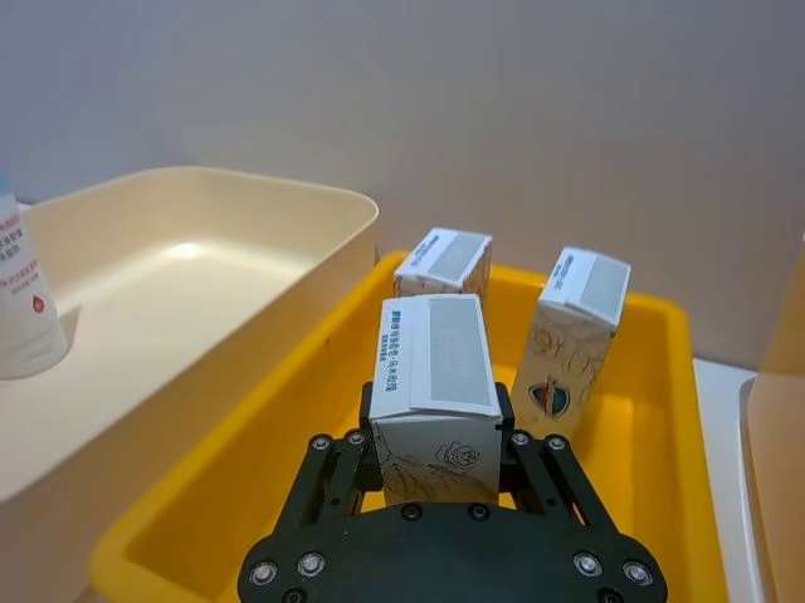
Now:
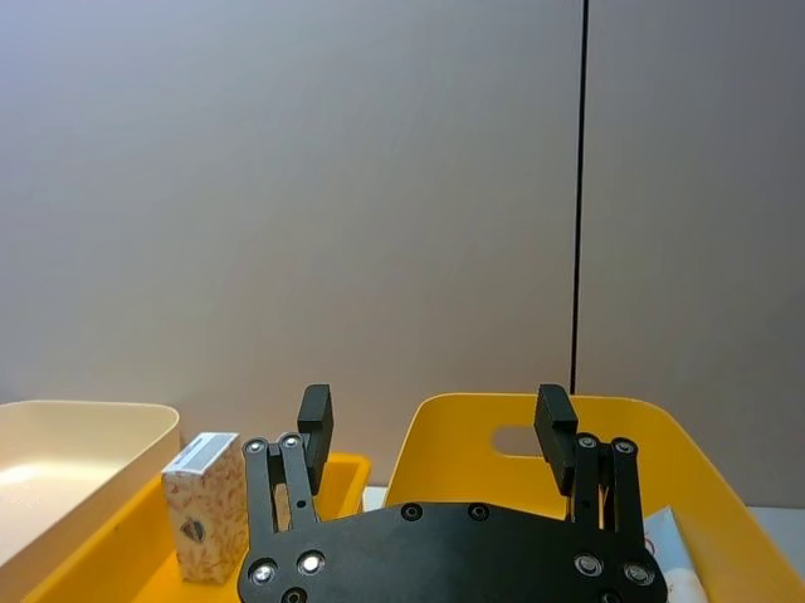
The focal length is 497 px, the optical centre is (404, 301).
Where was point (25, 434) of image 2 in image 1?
[194, 207]
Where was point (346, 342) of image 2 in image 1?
[655, 123]
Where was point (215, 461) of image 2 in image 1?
[472, 272]
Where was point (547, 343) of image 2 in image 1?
out of view
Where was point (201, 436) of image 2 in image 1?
[435, 233]
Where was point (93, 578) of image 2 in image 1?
[302, 402]
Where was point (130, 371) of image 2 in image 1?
[315, 141]
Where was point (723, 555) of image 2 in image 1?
out of view
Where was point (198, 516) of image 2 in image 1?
hidden
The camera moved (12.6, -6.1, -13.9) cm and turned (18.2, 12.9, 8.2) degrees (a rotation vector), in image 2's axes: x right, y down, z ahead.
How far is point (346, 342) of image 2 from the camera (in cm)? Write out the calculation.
In image 1: (655, 123)
Lens distortion: small
Corrected for the turn = (655, 123) rotated by (-18.2, -12.9, -8.2) degrees = (503, 273)
Parallax in x = 503 - 346 = 157 px
Pixels from centre = 503 - 404 = 99 px
Depth = (focal length * move right - pixels from centre * move ahead) / parallax = (497 * 12.6 - 99 * (-13.9)) / 157 = (6262.2 - (-1376.1)) / 157 = 7638.3 / 157 = 48.7 cm
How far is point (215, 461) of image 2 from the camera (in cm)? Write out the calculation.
In image 1: (472, 272)
Lens distortion: small
Corrected for the turn = (472, 272) rotated by (-18.2, -12.9, -8.2) degrees = (366, 431)
Parallax in x = 366 - 215 = 151 px
Pixels from centre = 366 - 404 = -38 px
Depth = (focal length * move right - pixels from centre * move ahead) / parallax = (497 * 12.6 - (-38) * (-13.9)) / 151 = (6262.2 - 528.2) / 151 = 5734 / 151 = 38.0 cm
